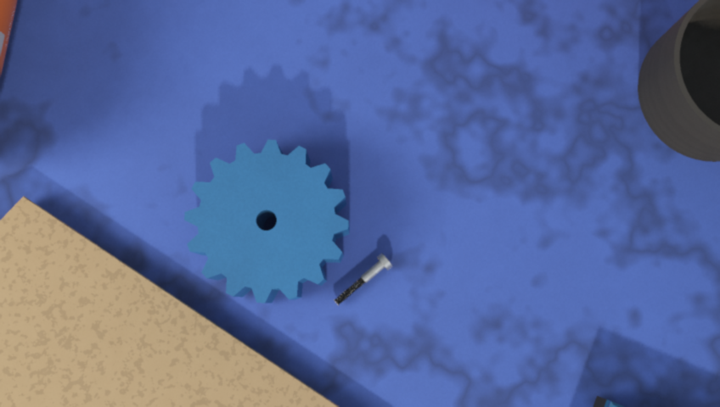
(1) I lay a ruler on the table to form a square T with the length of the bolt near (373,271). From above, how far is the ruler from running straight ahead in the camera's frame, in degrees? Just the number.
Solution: 40
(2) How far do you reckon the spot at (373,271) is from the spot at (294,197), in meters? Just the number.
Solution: 0.036
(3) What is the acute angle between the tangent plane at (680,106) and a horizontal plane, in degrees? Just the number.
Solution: 89
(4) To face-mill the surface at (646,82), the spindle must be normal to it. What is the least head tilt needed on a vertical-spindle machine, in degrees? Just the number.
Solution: 89
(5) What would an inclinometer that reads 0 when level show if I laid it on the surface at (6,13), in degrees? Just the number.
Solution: 83
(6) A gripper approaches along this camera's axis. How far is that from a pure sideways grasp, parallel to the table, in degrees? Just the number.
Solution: 83
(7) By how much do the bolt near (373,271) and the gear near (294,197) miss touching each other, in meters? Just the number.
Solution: 0.006
